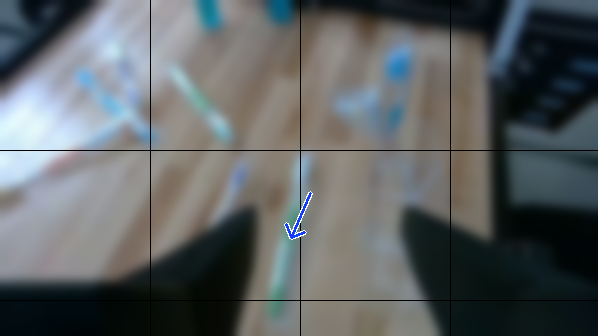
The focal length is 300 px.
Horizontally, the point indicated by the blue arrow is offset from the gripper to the left.
